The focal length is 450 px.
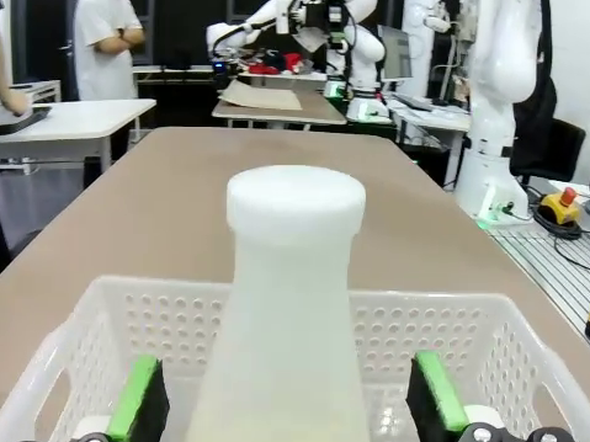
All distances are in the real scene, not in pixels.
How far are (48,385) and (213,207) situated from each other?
41.9cm

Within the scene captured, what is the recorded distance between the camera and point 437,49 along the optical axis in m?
4.68

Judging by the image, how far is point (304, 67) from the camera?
4331mm

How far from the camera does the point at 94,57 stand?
219.3 centimetres

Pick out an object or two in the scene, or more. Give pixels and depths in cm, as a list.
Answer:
- frosted flask (287, 346): 16.4 cm

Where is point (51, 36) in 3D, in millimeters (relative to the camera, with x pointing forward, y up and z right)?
(4199, 2111, -2724)

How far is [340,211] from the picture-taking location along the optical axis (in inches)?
5.99

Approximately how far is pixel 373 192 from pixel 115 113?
3.075 ft

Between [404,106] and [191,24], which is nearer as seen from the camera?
[404,106]

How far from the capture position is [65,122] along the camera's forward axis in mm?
1169

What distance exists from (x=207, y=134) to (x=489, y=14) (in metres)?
4.44

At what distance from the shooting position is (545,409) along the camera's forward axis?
278 mm

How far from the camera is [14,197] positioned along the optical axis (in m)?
3.04

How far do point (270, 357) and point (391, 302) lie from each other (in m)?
0.14

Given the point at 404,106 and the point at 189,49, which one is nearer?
the point at 404,106

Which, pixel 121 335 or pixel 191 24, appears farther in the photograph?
pixel 191 24

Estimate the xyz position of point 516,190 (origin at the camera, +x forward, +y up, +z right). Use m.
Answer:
(0.976, 0.078, 0.530)

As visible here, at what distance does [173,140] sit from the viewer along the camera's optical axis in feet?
3.13
